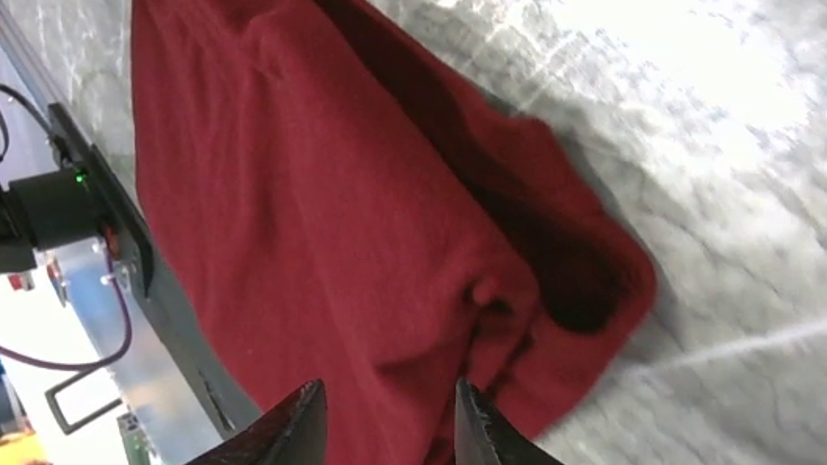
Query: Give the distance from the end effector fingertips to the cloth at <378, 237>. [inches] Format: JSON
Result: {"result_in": 1.6}
